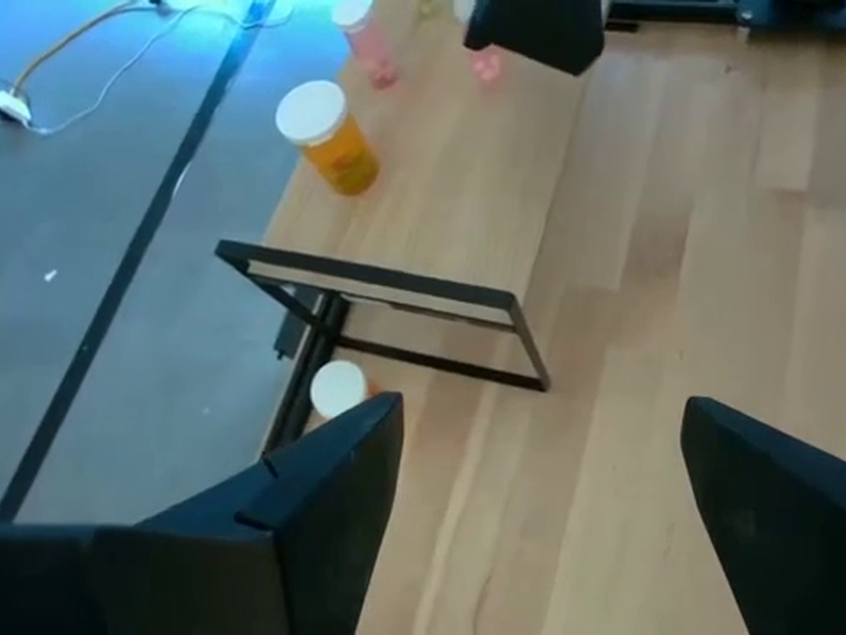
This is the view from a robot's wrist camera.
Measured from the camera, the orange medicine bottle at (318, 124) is 35.4 cm away.
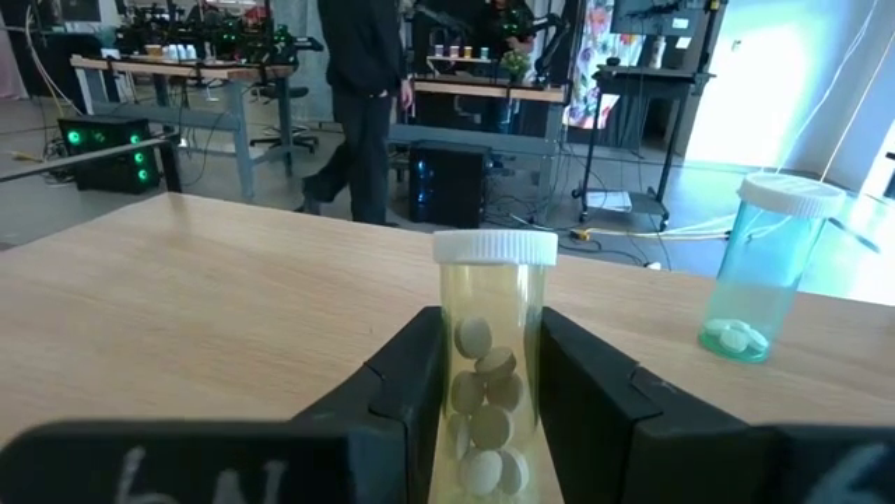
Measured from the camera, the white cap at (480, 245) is 9.6 cm away.
